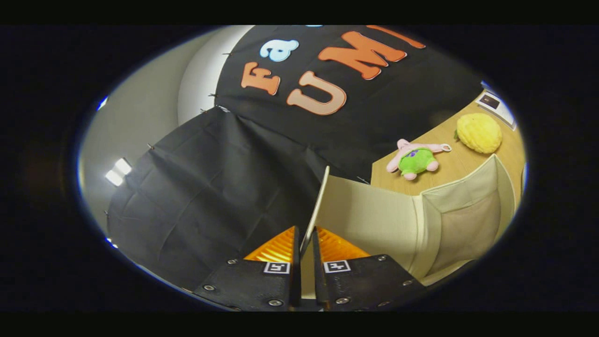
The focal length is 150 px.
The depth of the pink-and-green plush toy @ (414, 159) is 14.4 in.
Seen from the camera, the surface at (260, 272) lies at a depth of 2.5 in.
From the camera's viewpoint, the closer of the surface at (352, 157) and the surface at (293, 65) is the surface at (293, 65).
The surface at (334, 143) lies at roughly 35.0 in from the camera.
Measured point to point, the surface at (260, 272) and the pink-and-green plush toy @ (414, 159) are 18.7 in apart.
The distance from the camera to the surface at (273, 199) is 30.1 in.
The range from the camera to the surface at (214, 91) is 31.1 in.
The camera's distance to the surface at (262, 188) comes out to 29.7 in.
